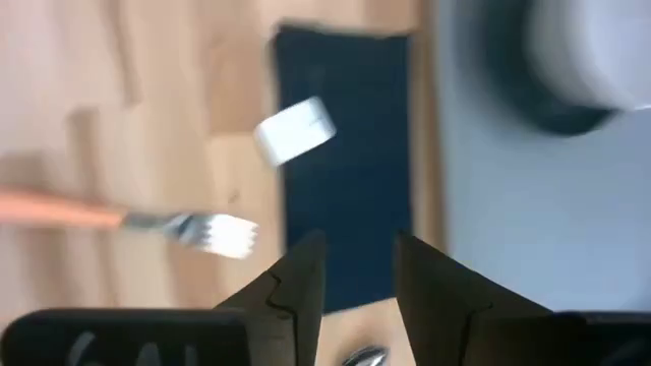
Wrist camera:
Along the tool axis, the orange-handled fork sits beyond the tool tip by 12.5cm.
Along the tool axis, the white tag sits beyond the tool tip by 15.7cm.
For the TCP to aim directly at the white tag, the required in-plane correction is 3.6cm left and 0.5cm up.
